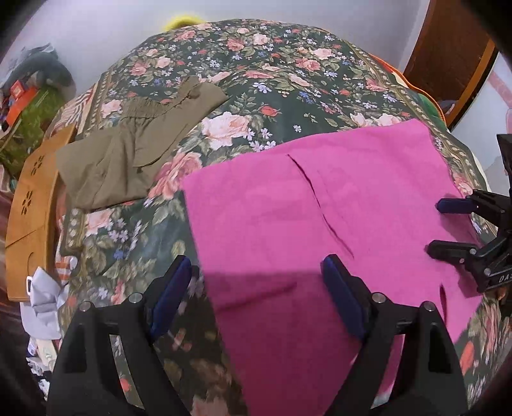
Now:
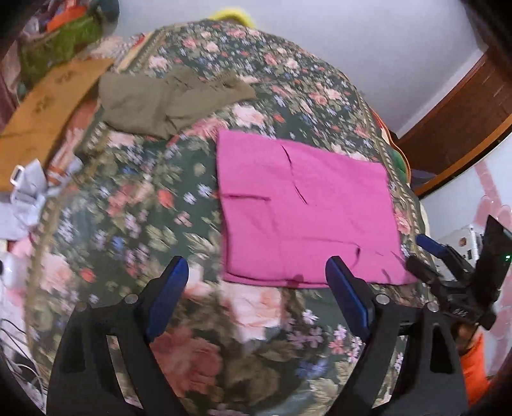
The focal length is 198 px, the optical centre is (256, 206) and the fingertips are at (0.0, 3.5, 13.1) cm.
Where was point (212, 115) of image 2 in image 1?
[177, 150]
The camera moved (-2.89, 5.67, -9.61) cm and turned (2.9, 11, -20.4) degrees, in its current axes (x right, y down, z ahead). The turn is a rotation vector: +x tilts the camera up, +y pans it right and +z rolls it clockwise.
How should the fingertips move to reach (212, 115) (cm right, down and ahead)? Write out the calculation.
Same point in image 1: (177, 150)
Lens distortion: small
Corrected for the turn = (177, 150) rotated by (-2.9, -11, 20.4) degrees = (157, 123)
Disparity in x = 157 − 212 = -55 px
Pixels from centre = 157 − 256 = -99 px
Depth = (focal length × move right − pixels from centre × move ahead) ÷ disparity = (198 × (-2.89) − (-99) × (-9.61)) ÷ (-55) = (-572.22 − 951.39) ÷ (-55) = -1523.61 ÷ (-55) = 27.7 cm
Right of the camera ≈ -6.8 cm
Down from the camera ≈ -14.2 cm
Offset = (right, down, depth) − fingertips = (-6.8, -14.2, 27.7) − (0.0, 3.5, 13.1) = (-6.8, -17.7, 14.6) cm
Between the fingers? no
